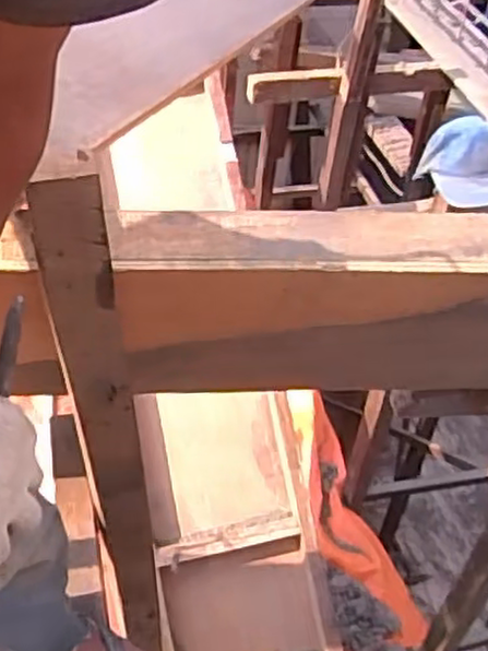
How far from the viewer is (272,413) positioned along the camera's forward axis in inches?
73.01

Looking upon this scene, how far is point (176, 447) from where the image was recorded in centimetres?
182.6

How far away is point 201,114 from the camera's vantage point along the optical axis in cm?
205.7

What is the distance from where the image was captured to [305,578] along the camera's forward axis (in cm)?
176.1

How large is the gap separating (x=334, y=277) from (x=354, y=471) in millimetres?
1471

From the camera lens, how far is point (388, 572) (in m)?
2.111

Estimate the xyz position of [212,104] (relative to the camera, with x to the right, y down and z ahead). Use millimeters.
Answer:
(-86, -594, 2036)

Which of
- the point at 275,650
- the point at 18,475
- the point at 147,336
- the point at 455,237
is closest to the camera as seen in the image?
the point at 18,475

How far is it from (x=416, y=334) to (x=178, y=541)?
2.918 ft

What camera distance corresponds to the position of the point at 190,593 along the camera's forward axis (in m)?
1.802

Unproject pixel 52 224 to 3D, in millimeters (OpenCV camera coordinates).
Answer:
(-165, -87, 652)

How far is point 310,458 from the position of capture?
235.3 cm

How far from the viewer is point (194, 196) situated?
203.3 cm

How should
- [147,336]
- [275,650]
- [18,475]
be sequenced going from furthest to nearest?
[275,650] → [147,336] → [18,475]

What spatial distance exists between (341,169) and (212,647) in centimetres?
127.3

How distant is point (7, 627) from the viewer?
2.253 ft

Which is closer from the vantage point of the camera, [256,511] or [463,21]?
[256,511]

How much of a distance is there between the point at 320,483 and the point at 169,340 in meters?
1.469

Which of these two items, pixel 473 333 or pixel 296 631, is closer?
pixel 473 333

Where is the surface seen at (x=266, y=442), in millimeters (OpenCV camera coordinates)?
(55, 285, 1846)

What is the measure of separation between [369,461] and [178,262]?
1603mm

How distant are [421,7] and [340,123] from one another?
500mm
